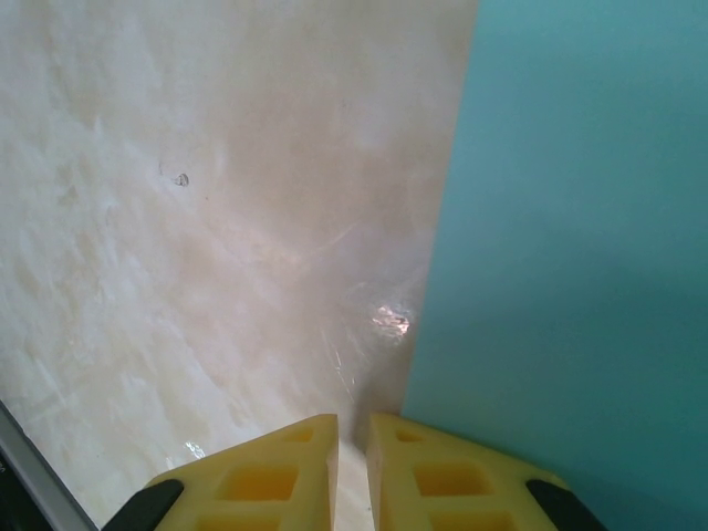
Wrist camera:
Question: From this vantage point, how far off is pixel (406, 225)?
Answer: 8.0 centimeters

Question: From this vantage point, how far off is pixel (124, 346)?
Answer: 15.0 centimeters

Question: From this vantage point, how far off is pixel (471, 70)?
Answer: 6.9 centimeters

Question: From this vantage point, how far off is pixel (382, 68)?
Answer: 7.7 centimeters

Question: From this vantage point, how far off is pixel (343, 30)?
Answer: 8.0 centimeters

